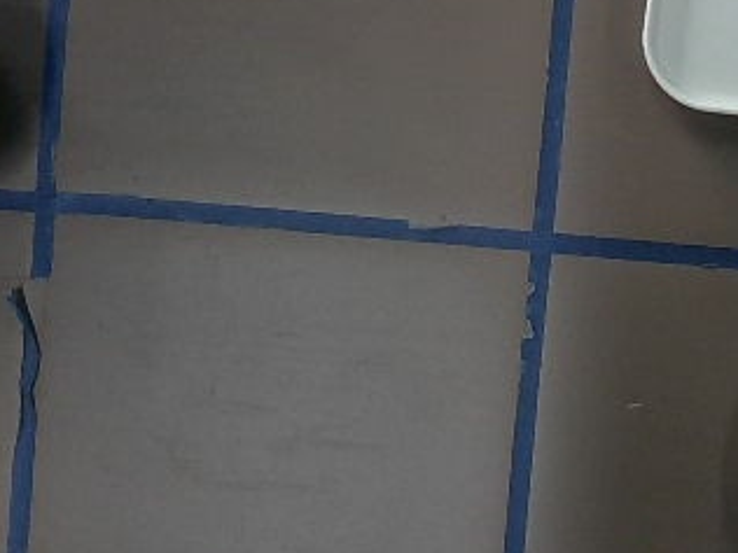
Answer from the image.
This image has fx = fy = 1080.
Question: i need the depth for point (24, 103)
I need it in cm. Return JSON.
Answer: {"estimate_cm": 54.4}

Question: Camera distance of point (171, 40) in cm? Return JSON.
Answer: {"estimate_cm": 53.0}

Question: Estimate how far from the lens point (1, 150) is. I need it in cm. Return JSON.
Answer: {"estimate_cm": 54.7}

